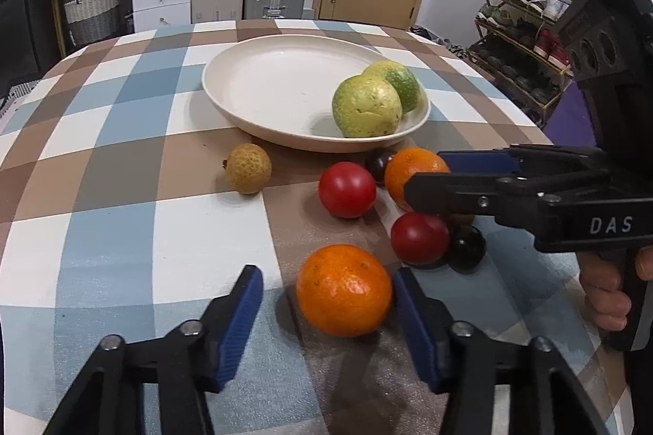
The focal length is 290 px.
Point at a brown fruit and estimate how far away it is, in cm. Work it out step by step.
Position in the image: (247, 166)
Opposite edges: (240, 144), (256, 193)
Apparent size = √((256 − 240)² + (193 − 144)²) = 52 px
Real size ≈ 3.5 cm
Distance from the camera = focal length × real size ÷ apparent size = 290 × 3.5 ÷ 52 = 19.5 cm
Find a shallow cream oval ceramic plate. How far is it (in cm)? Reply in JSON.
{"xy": [273, 84], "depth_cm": 30.4}
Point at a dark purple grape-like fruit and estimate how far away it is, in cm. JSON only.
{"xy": [465, 251], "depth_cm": 17.0}
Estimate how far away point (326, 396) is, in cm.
12.4
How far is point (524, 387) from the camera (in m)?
0.052
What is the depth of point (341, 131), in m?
0.247
